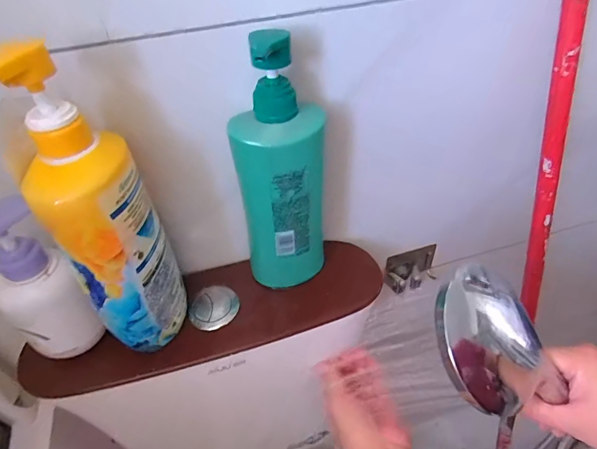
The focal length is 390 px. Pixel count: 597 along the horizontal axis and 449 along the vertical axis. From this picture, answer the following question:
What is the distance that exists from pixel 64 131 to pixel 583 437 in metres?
0.464

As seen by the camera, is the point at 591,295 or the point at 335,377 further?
the point at 591,295

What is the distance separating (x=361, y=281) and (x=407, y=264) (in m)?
0.165

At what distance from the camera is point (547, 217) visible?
0.473 m

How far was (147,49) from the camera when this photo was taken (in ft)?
0.999

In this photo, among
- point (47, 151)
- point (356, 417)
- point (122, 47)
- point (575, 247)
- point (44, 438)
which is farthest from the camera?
point (575, 247)

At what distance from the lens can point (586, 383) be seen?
32.9 centimetres

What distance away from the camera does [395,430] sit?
1.317ft

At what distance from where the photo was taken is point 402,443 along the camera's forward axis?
15.34 inches

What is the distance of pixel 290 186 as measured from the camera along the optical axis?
13.80 inches

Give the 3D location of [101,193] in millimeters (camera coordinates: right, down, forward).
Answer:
(-142, -22, 281)

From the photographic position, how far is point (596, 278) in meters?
1.140

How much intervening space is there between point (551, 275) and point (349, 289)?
3.321ft

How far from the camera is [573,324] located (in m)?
1.186

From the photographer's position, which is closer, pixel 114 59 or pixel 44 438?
pixel 114 59

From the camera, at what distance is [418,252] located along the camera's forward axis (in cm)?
59.5

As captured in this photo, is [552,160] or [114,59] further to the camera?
[552,160]

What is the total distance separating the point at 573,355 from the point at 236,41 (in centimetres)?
39.1

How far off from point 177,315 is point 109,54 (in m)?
0.248

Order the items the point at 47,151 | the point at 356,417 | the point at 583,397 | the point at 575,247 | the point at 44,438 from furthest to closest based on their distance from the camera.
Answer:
the point at 575,247, the point at 44,438, the point at 356,417, the point at 583,397, the point at 47,151

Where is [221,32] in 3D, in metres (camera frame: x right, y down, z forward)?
(-0.062, -0.153, 0.312)

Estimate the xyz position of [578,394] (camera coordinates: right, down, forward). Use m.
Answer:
(0.238, 0.144, 0.331)
